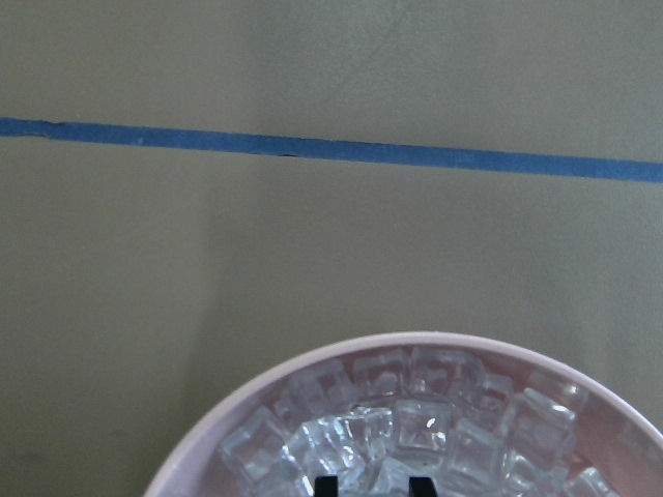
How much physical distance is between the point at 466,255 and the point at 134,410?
0.191 meters

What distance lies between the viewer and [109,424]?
25.1 centimetres

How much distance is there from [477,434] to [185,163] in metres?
0.189

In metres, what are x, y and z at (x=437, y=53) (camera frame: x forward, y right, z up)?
(0.247, 0.054, 0.100)

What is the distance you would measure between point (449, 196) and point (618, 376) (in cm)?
12.7

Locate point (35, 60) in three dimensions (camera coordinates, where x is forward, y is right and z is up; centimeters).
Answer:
(25.2, -15.7, 9.8)

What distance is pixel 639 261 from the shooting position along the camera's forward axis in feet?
0.803

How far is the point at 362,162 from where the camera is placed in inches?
9.76

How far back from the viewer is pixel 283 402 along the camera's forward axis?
0.663ft

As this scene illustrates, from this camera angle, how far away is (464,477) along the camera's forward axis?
190 millimetres

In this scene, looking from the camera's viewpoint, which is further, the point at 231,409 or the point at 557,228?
the point at 557,228

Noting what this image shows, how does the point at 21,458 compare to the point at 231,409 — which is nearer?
the point at 231,409

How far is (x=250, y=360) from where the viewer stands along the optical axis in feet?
0.817

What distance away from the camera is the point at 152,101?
0.250m

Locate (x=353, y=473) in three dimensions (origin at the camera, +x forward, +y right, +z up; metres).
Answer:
(0.186, 0.008, -0.088)

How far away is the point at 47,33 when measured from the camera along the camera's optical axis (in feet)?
0.825

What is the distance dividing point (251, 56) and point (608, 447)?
0.780 feet

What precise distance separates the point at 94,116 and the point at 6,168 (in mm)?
55

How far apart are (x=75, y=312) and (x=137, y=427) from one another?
69 millimetres

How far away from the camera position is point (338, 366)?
0.202 m

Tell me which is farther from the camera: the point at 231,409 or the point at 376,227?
the point at 376,227
